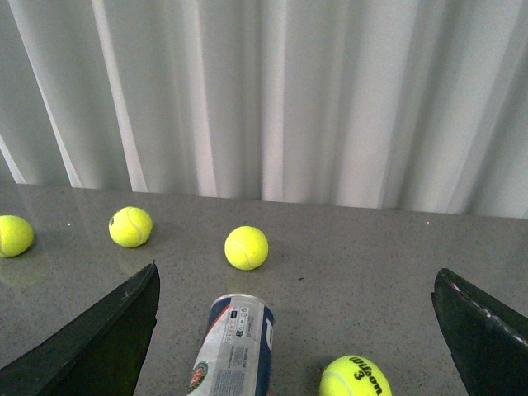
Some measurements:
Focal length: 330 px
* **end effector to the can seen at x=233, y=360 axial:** 12 centimeters
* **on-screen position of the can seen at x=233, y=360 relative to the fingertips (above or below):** below
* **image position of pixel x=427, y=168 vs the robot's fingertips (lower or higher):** higher
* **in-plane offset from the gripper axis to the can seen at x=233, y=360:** left by 4 centimeters, then down by 21 centimeters
